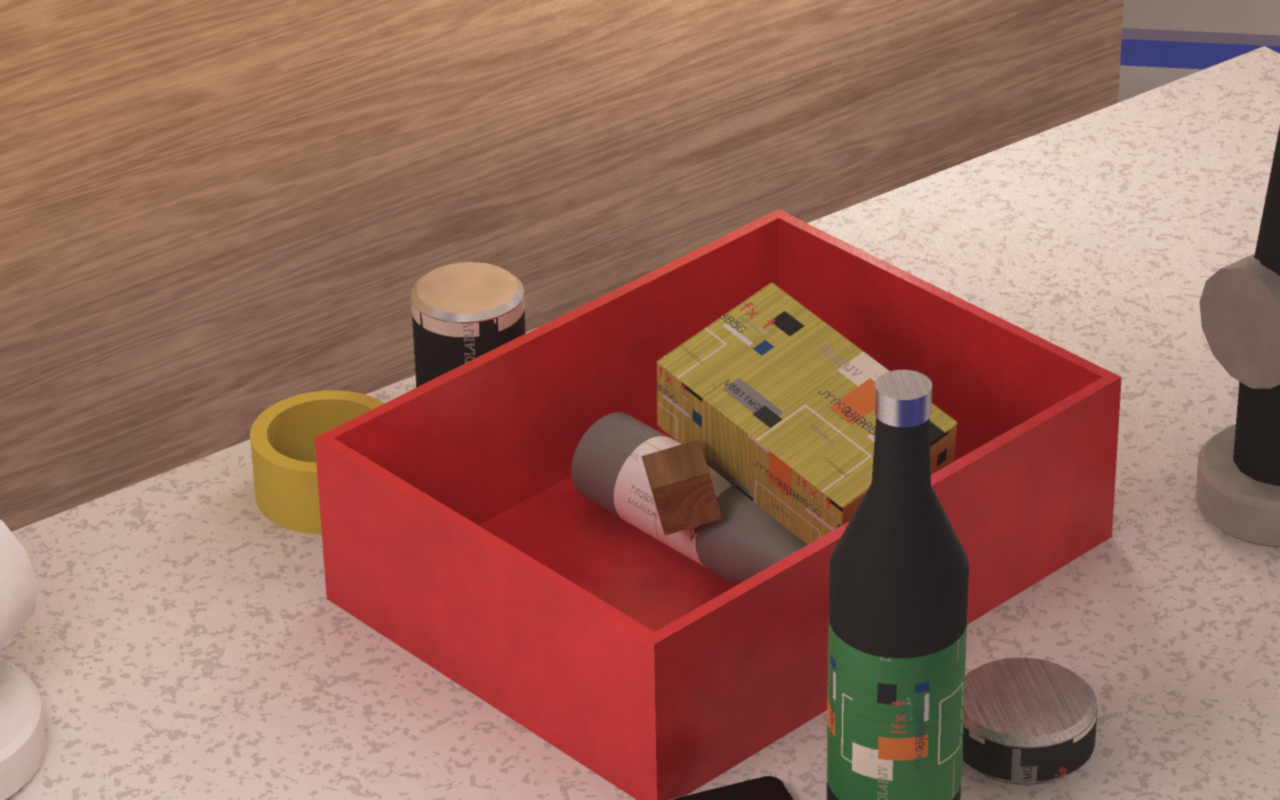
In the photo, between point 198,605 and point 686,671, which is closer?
point 686,671

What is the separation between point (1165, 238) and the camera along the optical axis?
8.899ft

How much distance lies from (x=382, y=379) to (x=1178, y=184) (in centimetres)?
60.8

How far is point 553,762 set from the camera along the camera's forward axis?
7.232 ft

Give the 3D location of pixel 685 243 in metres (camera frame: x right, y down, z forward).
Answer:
(0.035, -0.122, 2.923)

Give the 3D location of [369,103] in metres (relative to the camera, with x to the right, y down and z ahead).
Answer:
(-0.193, -0.211, 2.672)

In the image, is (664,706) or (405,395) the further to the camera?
(405,395)

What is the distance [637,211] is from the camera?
9.440 feet

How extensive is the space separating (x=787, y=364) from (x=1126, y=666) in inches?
10.92

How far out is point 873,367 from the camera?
7.595 feet

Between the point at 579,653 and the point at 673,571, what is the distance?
0.215 m

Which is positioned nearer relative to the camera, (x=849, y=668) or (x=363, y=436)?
(x=849, y=668)

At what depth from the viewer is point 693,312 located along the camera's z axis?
2.480m

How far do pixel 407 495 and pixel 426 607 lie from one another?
7.6cm

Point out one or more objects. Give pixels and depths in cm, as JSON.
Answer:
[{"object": "box", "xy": [783, 411], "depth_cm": 229.1}, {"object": "can", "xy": [1027, 721], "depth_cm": 217.2}]

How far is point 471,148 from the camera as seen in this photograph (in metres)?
2.749

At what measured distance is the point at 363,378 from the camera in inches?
109.52

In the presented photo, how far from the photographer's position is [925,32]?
9.788ft
